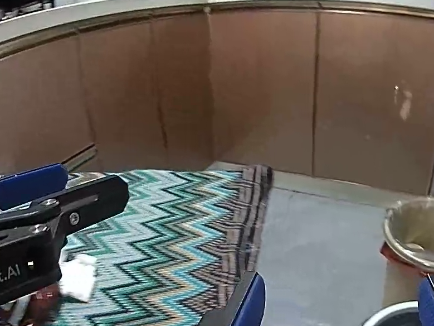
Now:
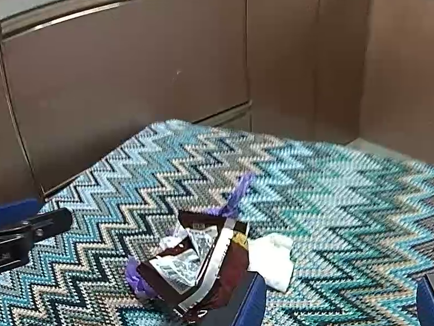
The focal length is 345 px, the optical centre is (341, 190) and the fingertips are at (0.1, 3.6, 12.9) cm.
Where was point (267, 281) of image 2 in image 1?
[73, 295]
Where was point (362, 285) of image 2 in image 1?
[148, 287]
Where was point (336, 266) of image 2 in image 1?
[129, 274]
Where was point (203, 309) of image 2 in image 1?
[28, 324]
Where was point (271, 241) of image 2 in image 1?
[80, 262]
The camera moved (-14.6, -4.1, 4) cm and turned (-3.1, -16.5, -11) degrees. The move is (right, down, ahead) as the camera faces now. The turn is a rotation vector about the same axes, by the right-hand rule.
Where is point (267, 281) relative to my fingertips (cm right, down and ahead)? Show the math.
Match in image 1: (73, 295)
Lens distortion: too large to triangulate
Depth by eye ≈ 32.2 cm
Right of the camera ≈ -7.2 cm
Down from the camera ≈ 8.8 cm
Offset = (right, down, depth) − fingertips = (-7.2, 8.8, 32.2) − (0.1, 3.6, 12.9) = (-7.3, 5.2, 19.3) cm
Between the fingers? no
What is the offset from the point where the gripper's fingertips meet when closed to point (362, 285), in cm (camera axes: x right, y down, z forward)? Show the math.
Match in image 1: (148, 287)
Lens distortion: too large to triangulate
Depth by eye ≈ 33.7 cm
Right of the camera ≈ 2.1 cm
Down from the camera ≈ 9.5 cm
Offset = (right, down, depth) − fingertips = (2.1, 9.5, 33.7) − (0.1, 3.6, 12.9) = (2.0, 5.9, 20.8) cm
Between the fingers? no
